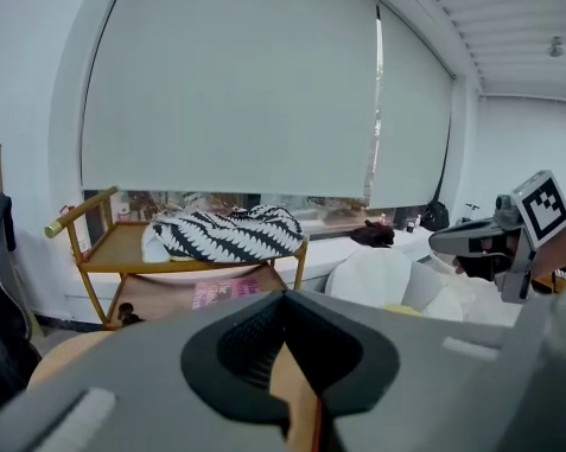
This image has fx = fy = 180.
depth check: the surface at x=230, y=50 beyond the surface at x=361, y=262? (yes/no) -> No
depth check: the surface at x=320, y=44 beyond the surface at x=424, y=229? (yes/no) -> No
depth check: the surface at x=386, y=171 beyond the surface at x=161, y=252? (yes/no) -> Yes
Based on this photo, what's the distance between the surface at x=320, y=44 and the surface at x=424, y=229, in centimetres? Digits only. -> 228
